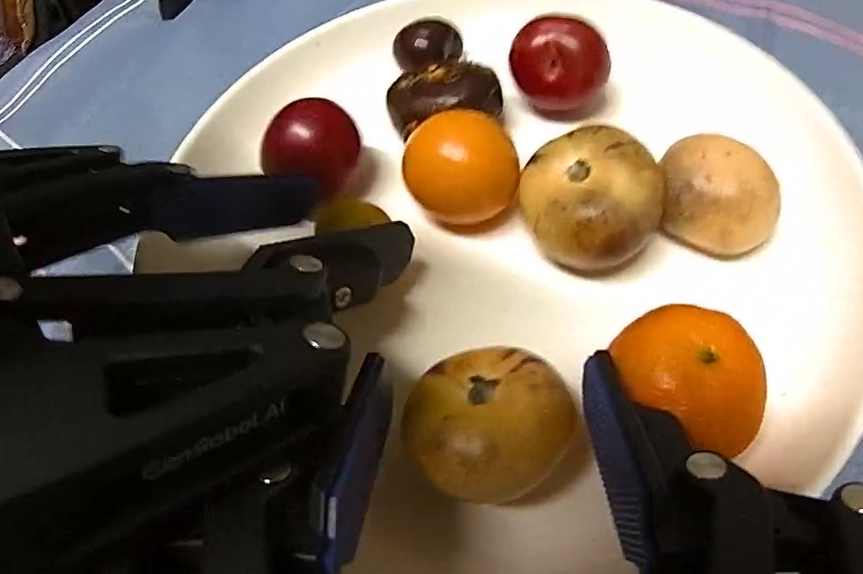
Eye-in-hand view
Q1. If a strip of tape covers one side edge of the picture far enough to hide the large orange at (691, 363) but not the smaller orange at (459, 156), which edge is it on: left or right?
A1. right

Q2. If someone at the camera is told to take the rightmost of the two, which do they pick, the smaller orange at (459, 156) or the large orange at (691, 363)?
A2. the large orange

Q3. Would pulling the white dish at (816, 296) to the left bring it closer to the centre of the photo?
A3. yes

